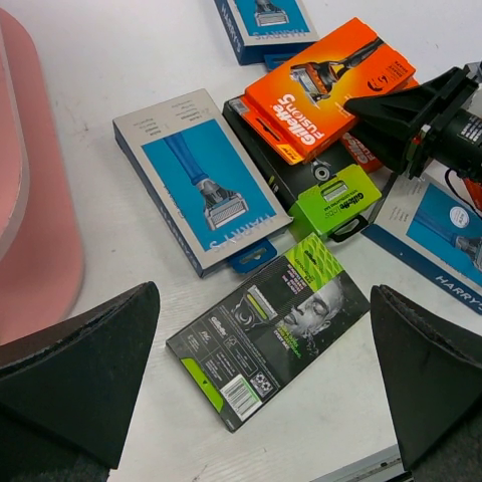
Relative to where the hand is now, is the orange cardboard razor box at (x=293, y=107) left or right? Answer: Right
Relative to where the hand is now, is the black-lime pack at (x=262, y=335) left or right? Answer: Left
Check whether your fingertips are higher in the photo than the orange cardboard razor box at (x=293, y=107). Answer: No
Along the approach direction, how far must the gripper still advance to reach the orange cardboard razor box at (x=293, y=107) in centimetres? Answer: Around 29.4 cm
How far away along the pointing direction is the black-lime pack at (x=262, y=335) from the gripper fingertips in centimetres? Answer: Around 8.2 cm
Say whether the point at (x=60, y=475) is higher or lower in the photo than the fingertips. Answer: Lower
